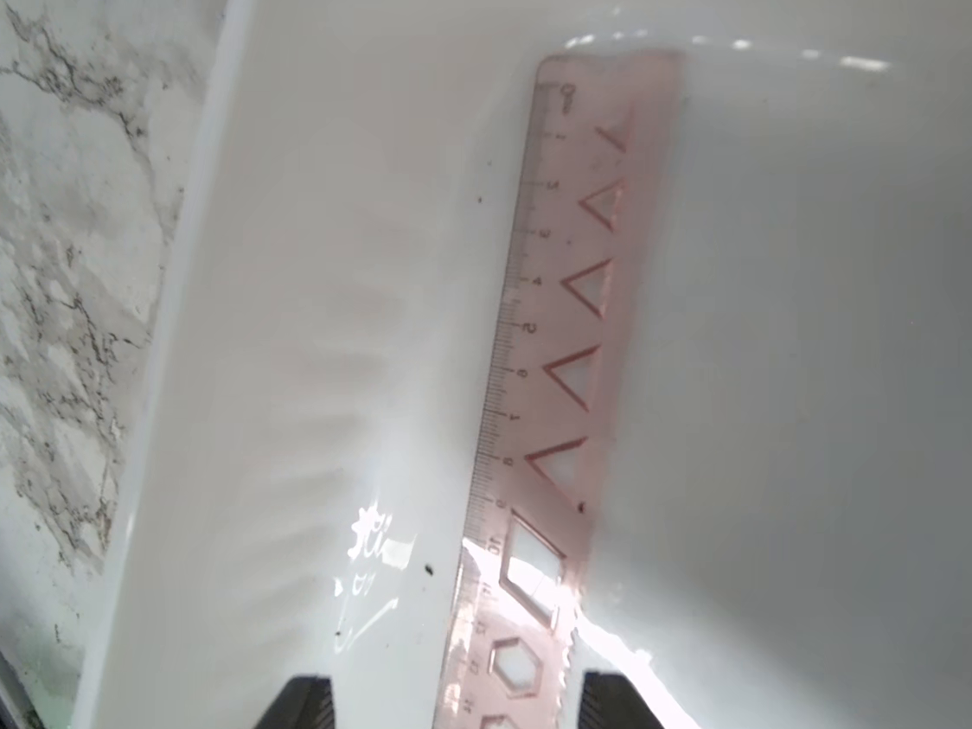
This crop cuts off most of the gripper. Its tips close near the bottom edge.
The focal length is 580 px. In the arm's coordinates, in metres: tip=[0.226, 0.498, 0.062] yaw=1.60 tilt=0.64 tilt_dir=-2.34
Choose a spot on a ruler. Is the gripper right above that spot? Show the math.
Ruler: pixel (606, 101)
Where the gripper would land: (532, 615)
Gap right in the image ≈ 0.017 m
Gap up in the image ≈ 0.105 m
Image right, in the arm's axes = (cos(yaw), sin(yaw)) = (cos(1.60), sin(1.60)) = (-0.029, 1.000)
Image up, in the arm's axes = (-sin(yaw), cos(yaw)) = (-1.000, -0.029)
Move = gap right × image right + gap up × image up = 0.017 × (-0.029, 1.000) + 0.105 × (-1.000, -0.029) = (-0.105, 0.014) m
New position = tip + move = (0.226, 0.498) + (-0.105, 0.014) = (0.121, 0.512) m
Distance to move = √((-0.105)² + 0.014²) = 0.106 m
Lined up (within 0.02 m)? 0.106 ≥ 0.02, so no
